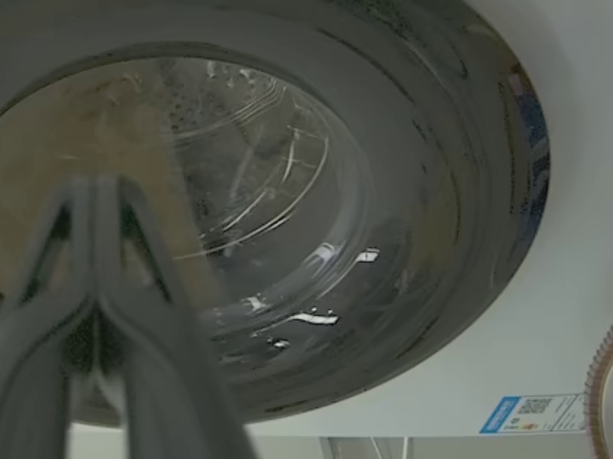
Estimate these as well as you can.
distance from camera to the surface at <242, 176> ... 554 millimeters
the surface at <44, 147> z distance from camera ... 472 millimeters
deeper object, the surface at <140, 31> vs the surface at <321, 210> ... the surface at <321, 210>
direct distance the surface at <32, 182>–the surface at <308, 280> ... 235 millimeters
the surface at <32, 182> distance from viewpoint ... 485 millimeters
